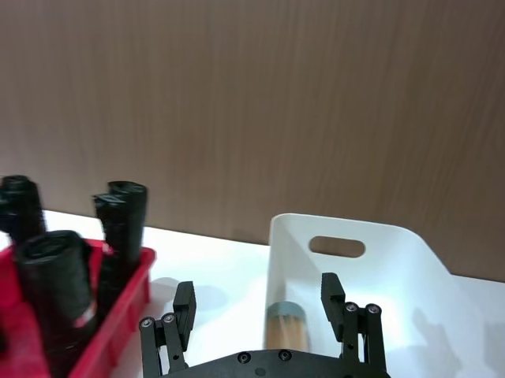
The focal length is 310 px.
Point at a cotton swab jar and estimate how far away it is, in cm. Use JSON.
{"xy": [286, 319], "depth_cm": 34.9}
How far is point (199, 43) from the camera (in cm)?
44.0
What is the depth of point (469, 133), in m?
0.42
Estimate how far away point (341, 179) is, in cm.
48.3
